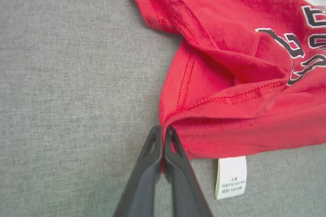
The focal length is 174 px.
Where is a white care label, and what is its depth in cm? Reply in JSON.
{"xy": [231, 177], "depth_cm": 13.1}
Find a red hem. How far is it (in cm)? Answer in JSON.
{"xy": [214, 106], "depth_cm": 12.2}
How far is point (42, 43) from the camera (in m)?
0.121
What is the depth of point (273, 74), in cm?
13.7
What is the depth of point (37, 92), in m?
0.110
